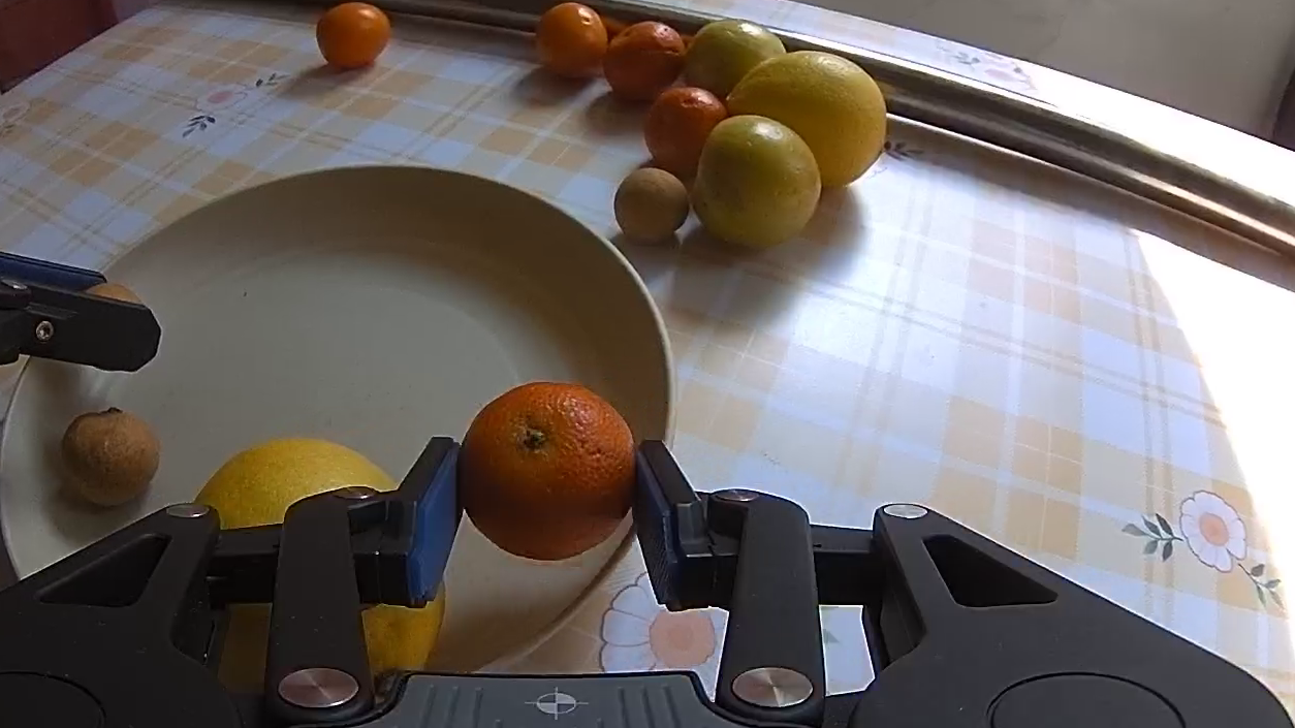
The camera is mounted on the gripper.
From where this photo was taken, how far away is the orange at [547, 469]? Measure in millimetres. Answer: roughly 130 millimetres
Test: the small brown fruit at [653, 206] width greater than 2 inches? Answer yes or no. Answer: no
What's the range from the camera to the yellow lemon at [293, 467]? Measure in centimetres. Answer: roughly 13.7 centimetres
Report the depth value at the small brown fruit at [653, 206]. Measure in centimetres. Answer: roughly 27.5 centimetres
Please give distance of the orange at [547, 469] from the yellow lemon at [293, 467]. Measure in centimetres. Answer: roughly 4.8 centimetres
